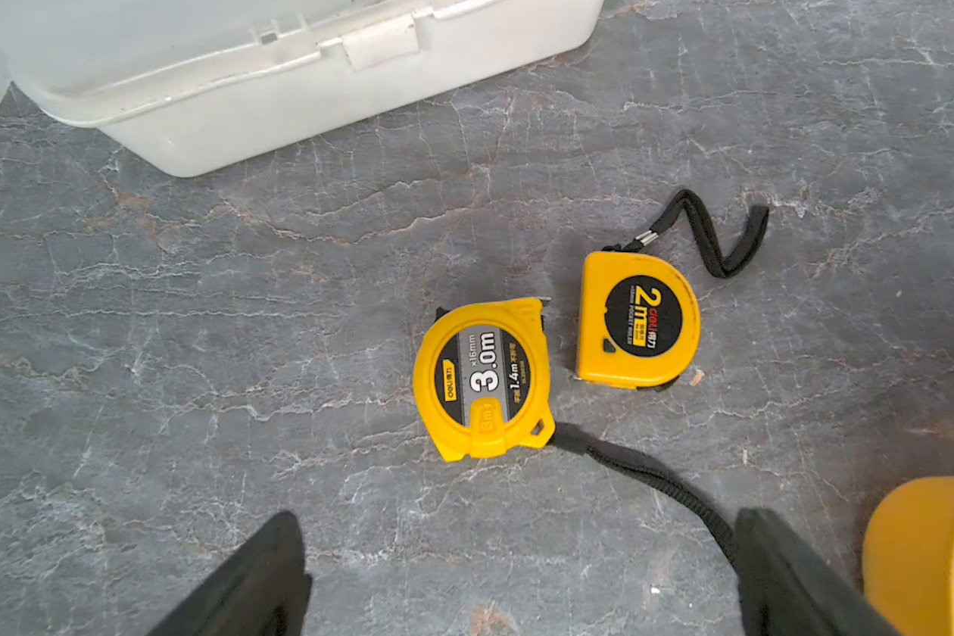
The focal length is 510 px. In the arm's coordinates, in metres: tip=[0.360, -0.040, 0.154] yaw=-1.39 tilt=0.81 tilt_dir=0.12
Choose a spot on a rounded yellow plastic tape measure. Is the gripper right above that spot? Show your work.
Rounded yellow plastic tape measure: at (484, 376)
Where the gripper would land: (496, 489)
Error right in the picture ~ -0.005 m
Error up in the picture ~ 0.043 m
Picture right, in the arm's axes = (cos(yaw), sin(yaw)) = (cos(-1.39), sin(-1.39)) = (0.180, -0.984)
Picture up, in the arm's axes = (-sin(yaw), cos(yaw)) = (0.984, 0.180)
Move = error right * picture right + error up * picture up = -0.005 * (0.180, -0.984) + 0.043 * (0.984, 0.180) = (0.041, 0.013) m
Goal = tip + move = (0.360, -0.040) + (0.041, 0.013) = (0.401, -0.027) m
Distance to move = sqrt(0.041**2 + 0.013**2) = 0.043 m
Lined up (within 0.02 m)? 0.043 >= 0.02, so no
